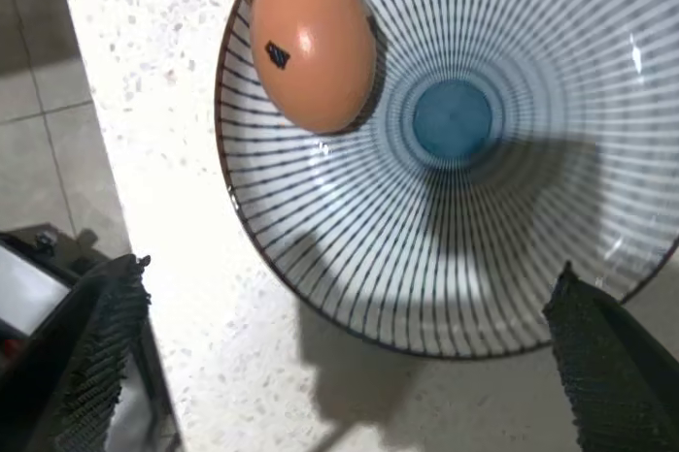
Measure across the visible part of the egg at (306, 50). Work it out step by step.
True size ≈ 4.0 cm
Edge pixels: (253, 50), (375, 50)
Size in pixels = 375 - 253 = 122 px
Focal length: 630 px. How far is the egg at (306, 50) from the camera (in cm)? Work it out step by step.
Distance = focal length * true size / size in pixels = 630 * 4.0 / 122 = 20.7 cm
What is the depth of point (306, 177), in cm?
24.4
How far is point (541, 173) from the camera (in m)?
0.24
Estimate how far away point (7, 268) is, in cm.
85.2
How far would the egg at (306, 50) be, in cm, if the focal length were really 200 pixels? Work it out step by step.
Distance = focal length * true size / size in pixels = 200 * 4.0 / 122 = 6.6 cm
